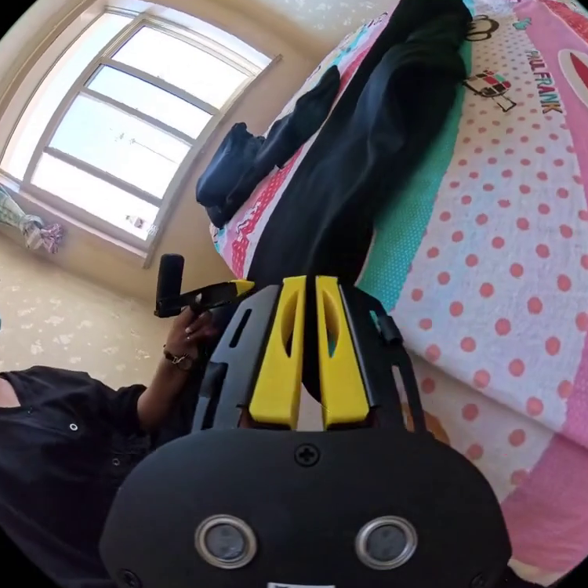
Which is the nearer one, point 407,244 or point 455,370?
point 455,370

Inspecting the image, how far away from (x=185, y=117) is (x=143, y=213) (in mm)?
815

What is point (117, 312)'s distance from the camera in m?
1.25

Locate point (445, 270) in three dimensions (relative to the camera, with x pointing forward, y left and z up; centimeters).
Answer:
(12.3, -9.9, 1.5)

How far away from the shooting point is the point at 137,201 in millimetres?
1352

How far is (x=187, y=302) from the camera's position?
1.068ft

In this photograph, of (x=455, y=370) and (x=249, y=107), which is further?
(x=249, y=107)

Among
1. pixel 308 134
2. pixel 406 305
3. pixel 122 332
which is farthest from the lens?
pixel 122 332

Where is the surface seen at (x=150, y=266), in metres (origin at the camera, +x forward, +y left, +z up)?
(1.451, 1.074, 0.193)

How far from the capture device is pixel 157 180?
54.24 inches

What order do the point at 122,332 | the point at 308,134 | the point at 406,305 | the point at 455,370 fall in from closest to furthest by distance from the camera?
1. the point at 455,370
2. the point at 406,305
3. the point at 308,134
4. the point at 122,332

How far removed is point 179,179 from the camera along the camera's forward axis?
1340 mm

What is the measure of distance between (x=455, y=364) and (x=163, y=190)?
6.226 ft

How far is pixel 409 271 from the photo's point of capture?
0.14 m

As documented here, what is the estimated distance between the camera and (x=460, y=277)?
11.4cm

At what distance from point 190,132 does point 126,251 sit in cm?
102.2

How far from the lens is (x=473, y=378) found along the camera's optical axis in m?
0.09

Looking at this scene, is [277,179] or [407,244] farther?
[277,179]

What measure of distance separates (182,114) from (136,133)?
0.39 metres

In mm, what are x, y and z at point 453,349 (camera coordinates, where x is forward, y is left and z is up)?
(104, -90, -32)

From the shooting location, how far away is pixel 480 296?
0.10 meters

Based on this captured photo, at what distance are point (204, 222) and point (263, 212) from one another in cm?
125.4

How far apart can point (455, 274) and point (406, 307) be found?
40 millimetres
